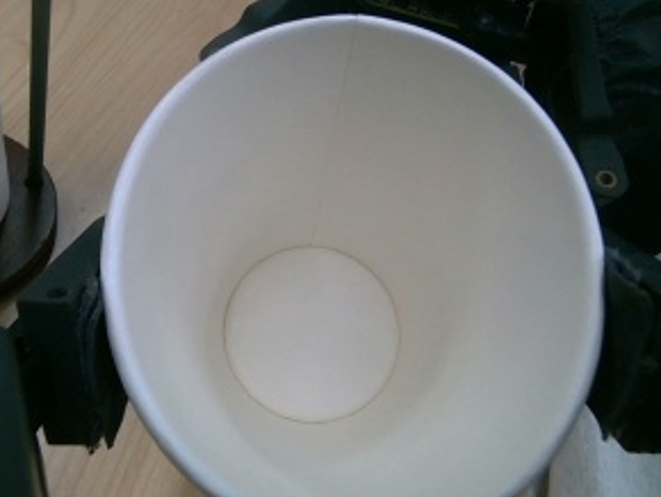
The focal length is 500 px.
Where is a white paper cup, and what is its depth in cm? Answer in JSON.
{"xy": [352, 249], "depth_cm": 11.4}
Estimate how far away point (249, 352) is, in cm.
11.9
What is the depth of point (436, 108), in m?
0.083
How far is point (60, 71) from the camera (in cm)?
31.2
